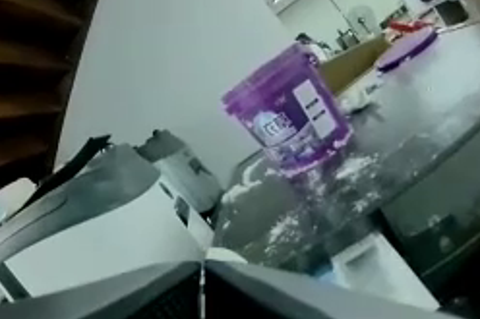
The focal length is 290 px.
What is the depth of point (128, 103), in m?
1.731
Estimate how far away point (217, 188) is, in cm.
142.9
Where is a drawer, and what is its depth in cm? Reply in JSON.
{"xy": [386, 260], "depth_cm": 22.7}
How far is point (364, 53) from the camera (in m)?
1.131
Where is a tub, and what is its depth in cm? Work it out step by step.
Position in the image: (293, 111)
Edge pixels: (257, 141), (327, 89)
Apparent size = √((327 - 257)² + (141 - 89)²) = 87 px
True size ≈ 13.1 cm
Depth = focal length × true size / apparent size = 290 × 13.1 / 87 = 43.7 cm
